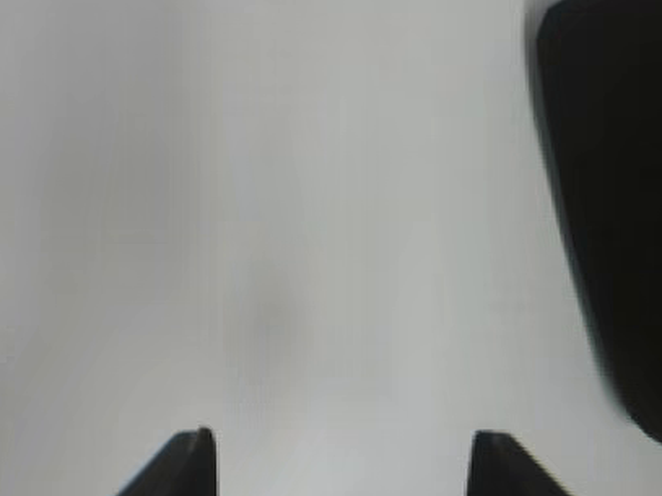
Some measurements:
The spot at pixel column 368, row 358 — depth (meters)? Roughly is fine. 0.27 meters.
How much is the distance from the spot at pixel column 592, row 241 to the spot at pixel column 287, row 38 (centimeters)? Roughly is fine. 12 centimeters.
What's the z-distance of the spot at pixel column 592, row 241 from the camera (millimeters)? 272 millimeters.
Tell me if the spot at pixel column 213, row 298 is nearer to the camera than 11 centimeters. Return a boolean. False
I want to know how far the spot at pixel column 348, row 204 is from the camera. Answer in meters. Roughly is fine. 0.27 meters.
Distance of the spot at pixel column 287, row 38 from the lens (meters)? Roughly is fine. 0.27 meters.
